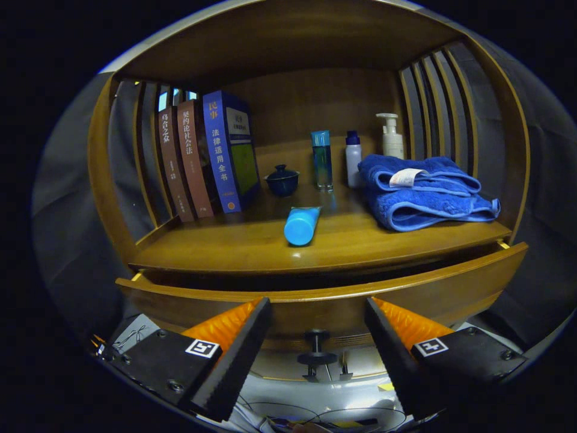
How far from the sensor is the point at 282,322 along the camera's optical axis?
0.127 metres

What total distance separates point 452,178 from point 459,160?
0.340 ft

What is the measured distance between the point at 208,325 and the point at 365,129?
52.1 cm

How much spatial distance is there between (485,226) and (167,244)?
43.5cm

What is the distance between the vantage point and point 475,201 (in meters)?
0.169

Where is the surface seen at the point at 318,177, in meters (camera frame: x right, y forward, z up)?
(0.060, 0.402, 0.094)

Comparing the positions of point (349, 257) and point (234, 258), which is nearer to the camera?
point (349, 257)

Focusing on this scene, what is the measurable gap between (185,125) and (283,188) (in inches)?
9.75

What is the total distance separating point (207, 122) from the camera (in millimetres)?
299

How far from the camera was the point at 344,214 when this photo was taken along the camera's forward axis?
0.262 meters

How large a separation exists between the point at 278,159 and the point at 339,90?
0.264m

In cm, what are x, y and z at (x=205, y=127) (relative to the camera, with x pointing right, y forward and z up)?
(-15.8, 30.2, 18.4)

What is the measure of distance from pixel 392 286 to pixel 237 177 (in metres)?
0.328

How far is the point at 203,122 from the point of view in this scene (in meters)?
0.312

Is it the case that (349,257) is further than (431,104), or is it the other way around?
(431,104)

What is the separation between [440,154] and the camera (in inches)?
10.98

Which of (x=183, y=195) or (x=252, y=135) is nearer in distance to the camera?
(x=183, y=195)

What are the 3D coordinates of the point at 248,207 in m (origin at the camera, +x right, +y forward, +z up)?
(-0.076, 0.369, 0.019)

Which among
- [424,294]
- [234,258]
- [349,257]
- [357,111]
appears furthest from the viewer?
[357,111]

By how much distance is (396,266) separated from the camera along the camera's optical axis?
14.9 centimetres

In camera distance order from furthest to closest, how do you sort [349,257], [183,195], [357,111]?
[357,111]
[183,195]
[349,257]

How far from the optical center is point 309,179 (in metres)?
0.487

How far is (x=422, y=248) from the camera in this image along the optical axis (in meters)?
0.151
